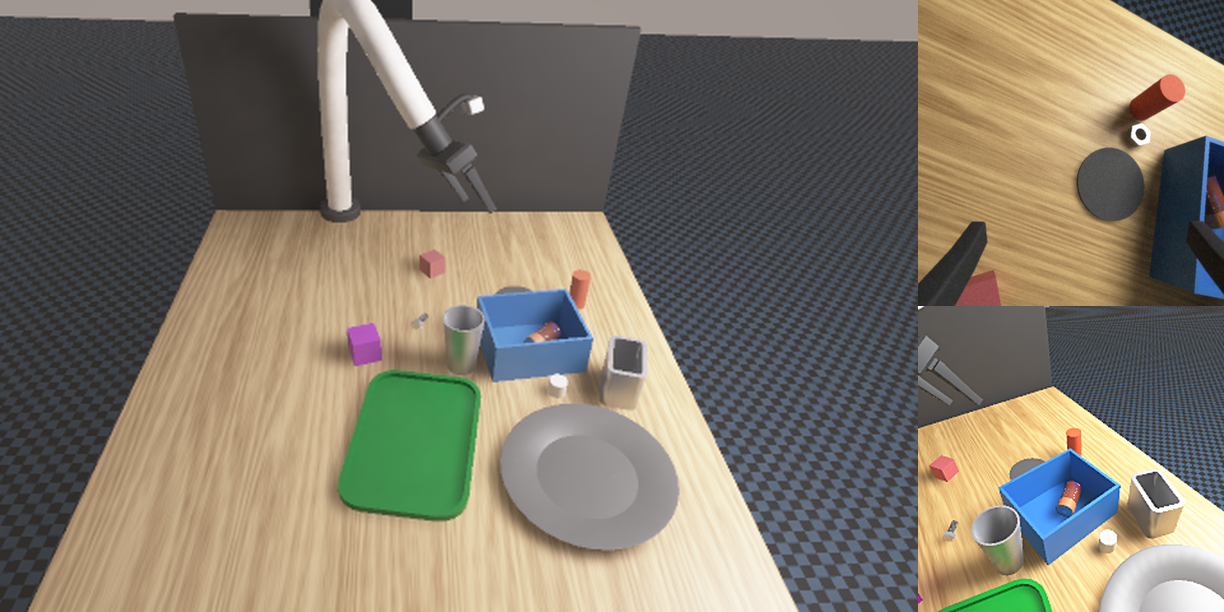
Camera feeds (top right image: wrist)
### At what distance from the camera does pixel column 1117, row 278 appear? I need it in centimeters.
32.4

### Is it the case that the nut at pixel column 1142, row 133 lies farther from the camera than the cube at pixel column 980, row 302?
Yes.

### depth of the cylinder at pixel column 1157, row 98
I need it in centimeters.
32.2

### How far is the battery at pixel column 1216, row 206 from where the picture was taken? I need it in centimeters.
34.6

### How distant is the cube at pixel column 980, row 302 from the cylinder at pixel column 1157, row 98? I need it in centimeters.
27.3

### Distance from the nut at pixel column 1142, row 133 to the coaster at pixel column 1110, row 184? I need it in centimeters.
8.3

### Is distance camera to the coaster at pixel column 1110, row 184 smaller than 10 centimetres?
No.

### Pixel column 1028, row 114 closer than 60 centimetres to the lens?
Yes.

